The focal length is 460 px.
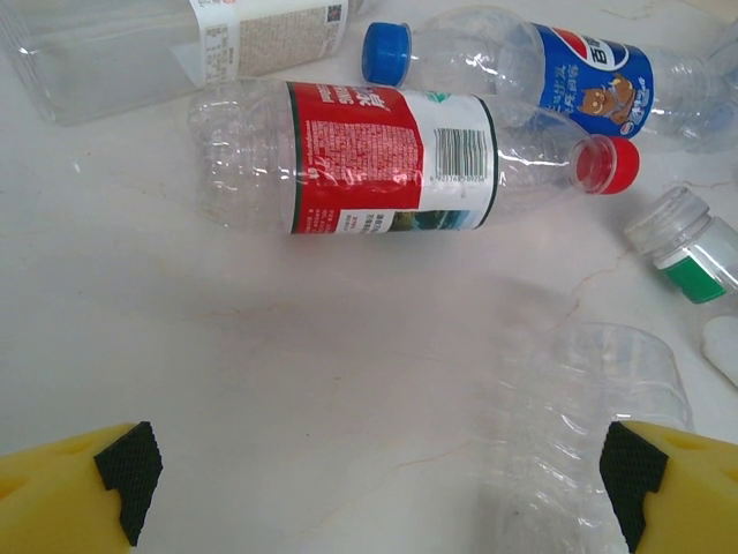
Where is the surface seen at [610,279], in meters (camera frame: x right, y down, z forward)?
(0.142, 0.002, 0.266)

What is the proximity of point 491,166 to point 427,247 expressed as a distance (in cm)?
5.5

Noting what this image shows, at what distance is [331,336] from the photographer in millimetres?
203

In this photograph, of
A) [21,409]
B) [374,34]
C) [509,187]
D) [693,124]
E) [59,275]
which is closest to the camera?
[21,409]

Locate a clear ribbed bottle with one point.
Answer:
(582, 381)

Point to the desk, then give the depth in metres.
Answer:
[231, 334], 0.190 metres

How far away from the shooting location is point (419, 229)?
20.8 centimetres

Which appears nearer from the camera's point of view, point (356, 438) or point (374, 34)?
point (356, 438)

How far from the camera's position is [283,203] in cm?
17.7

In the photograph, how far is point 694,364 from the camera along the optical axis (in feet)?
0.854

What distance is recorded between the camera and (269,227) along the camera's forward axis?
7.46 inches

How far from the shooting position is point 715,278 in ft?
0.789

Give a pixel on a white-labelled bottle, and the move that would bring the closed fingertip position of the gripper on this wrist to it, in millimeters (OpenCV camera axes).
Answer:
(265, 24), offset (-50, -153, 117)

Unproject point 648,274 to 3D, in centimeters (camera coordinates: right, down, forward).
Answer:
(17.2, -0.1, 27.7)

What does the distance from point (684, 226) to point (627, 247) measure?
0.134 feet

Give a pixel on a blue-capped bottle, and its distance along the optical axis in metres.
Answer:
(542, 69), 0.243 metres

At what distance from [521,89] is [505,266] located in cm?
9.7

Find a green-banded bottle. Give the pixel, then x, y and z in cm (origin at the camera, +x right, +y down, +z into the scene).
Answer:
(686,248), at (17.2, -1.5, 24.3)

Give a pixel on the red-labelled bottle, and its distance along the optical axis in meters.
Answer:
(392,158), 0.184 meters

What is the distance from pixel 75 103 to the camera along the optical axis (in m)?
0.203

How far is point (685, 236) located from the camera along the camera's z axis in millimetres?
242

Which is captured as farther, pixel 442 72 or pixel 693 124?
pixel 693 124

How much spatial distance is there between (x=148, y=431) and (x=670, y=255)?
0.268 metres
